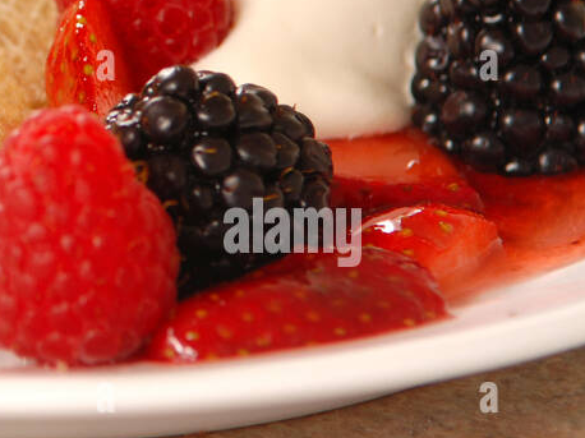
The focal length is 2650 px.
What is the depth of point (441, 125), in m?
0.270
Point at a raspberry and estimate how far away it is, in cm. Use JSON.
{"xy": [65, 245], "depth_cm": 23.3}
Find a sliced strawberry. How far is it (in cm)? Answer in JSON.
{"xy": [299, 307], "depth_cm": 23.5}
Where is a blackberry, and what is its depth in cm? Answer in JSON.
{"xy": [519, 59], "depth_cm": 26.6}
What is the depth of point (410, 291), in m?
0.239
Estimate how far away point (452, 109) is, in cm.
26.8
